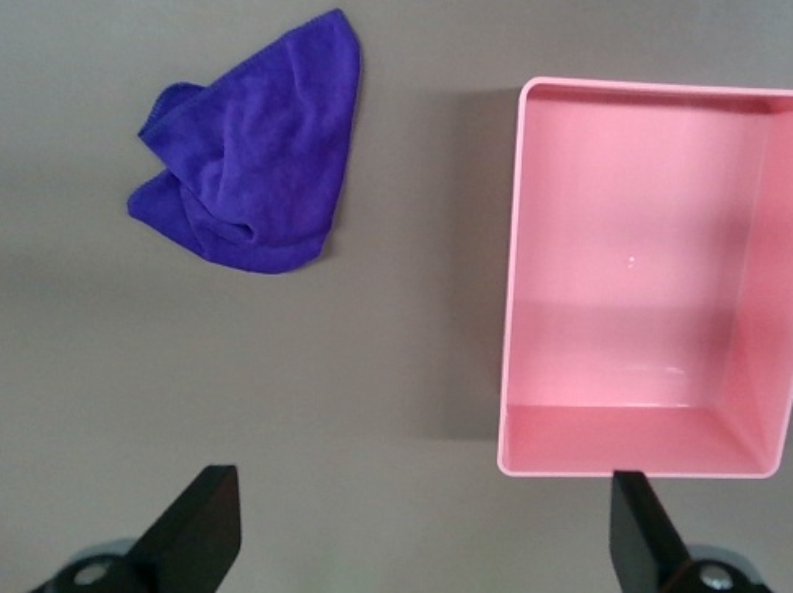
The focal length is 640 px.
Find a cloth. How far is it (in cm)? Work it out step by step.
Location: (252, 144)
Edges: (150, 117), (348, 149)
Size in the image = √((348 - 150)² + (149 - 117)²) = 201 px
Actual size ≈ 16.6 cm
Distance from the camera = focal length · actual size / size in the image = 640 · 16.6 / 201 = 52.9 cm
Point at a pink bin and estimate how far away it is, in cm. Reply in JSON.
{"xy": [674, 205], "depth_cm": 56.2}
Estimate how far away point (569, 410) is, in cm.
61.2
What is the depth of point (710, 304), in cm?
59.2
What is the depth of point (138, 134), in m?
0.527
